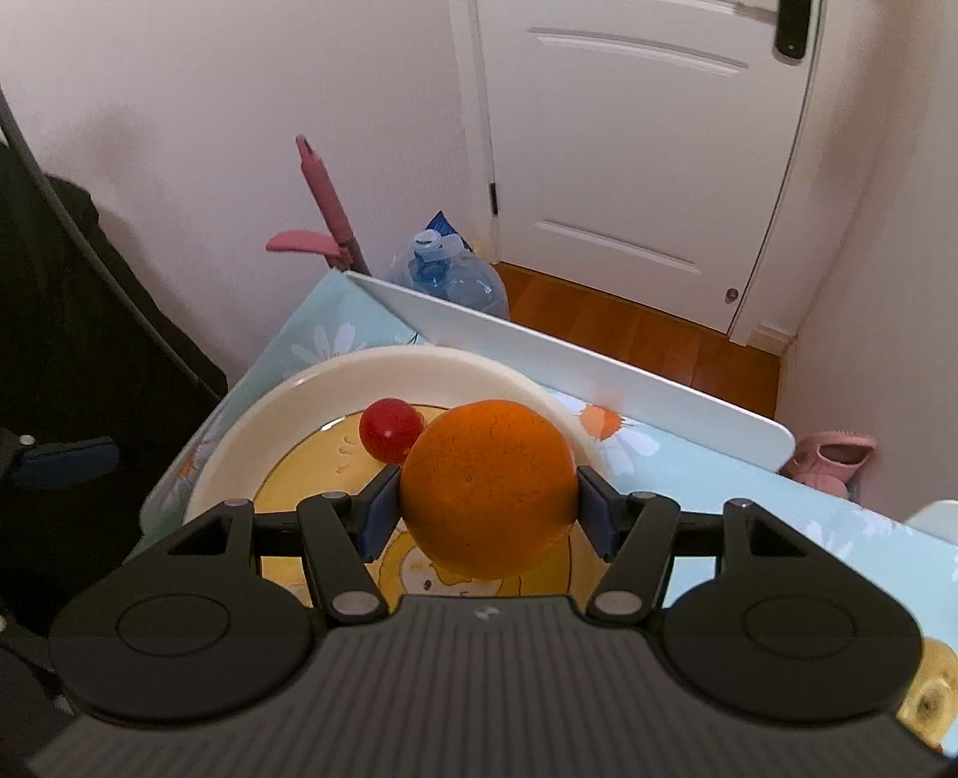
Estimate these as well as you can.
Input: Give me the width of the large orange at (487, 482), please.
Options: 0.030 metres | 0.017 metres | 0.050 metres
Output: 0.050 metres
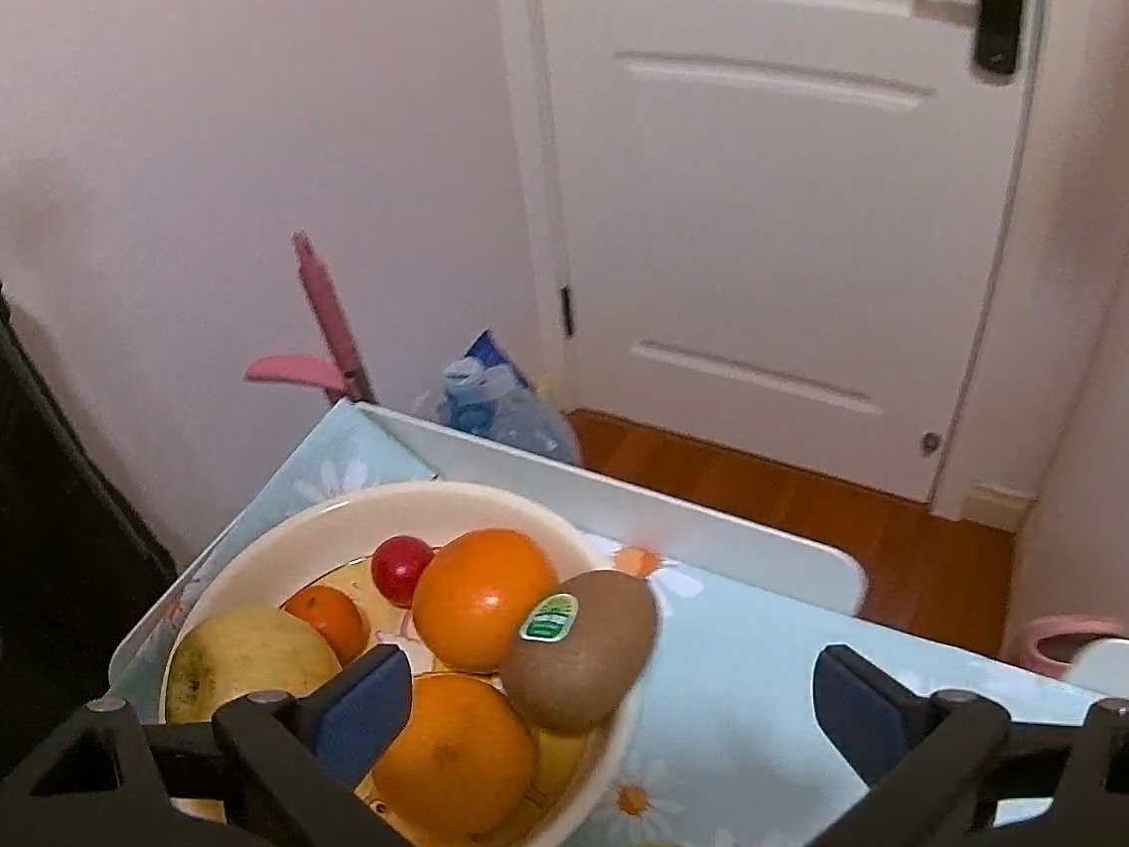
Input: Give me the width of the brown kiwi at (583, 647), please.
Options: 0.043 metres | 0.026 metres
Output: 0.043 metres
